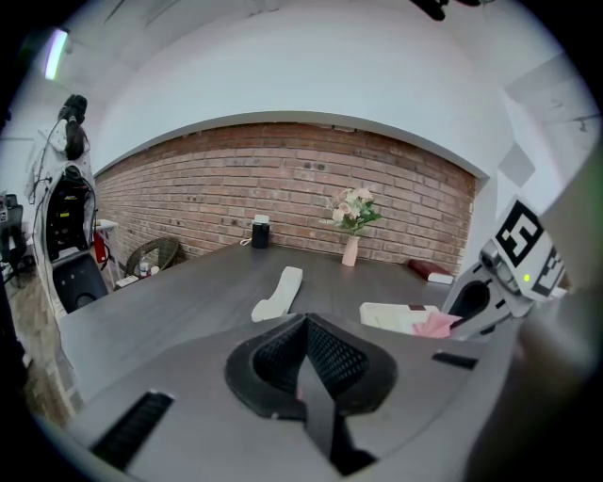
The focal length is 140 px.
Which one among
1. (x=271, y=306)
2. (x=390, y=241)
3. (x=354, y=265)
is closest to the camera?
(x=271, y=306)

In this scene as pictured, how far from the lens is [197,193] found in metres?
0.779

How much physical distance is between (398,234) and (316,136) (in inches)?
27.23

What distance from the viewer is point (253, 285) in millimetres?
346

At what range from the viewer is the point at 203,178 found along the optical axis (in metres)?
0.757

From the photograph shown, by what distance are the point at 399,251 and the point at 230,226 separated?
3.261ft

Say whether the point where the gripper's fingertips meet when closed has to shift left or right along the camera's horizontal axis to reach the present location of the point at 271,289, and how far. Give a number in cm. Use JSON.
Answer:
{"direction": "left", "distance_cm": 8.9}

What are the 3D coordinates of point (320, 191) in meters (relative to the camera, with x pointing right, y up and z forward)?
(0.087, 0.262, 0.704)

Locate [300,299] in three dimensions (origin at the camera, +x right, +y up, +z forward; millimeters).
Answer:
(-9, -135, 317)

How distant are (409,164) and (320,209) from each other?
1.863 feet

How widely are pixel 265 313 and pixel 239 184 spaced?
2.514 ft

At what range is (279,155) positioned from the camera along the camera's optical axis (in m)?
0.689

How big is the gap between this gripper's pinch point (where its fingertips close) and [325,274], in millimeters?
385

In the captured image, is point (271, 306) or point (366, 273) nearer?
point (271, 306)

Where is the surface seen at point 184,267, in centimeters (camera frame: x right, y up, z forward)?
(-35.9, -7.7, 34.7)

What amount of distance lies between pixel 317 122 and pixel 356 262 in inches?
28.88

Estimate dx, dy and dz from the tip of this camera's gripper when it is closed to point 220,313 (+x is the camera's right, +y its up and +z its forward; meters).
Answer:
(-0.164, -0.080, 0.118)

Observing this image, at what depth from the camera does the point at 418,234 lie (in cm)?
68.3

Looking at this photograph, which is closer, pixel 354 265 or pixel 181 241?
pixel 354 265

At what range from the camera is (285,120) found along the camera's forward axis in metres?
0.591

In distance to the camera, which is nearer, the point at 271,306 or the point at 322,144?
the point at 271,306

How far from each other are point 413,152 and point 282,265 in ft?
2.994

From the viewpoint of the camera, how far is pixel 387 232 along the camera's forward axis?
0.703m

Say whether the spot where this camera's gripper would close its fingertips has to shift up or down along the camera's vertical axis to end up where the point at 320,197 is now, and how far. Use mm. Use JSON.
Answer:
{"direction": "up", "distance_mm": 286}

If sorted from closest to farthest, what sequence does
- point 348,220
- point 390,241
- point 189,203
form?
point 348,220 < point 390,241 < point 189,203

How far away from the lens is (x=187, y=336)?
15.5cm

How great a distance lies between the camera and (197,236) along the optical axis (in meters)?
0.833
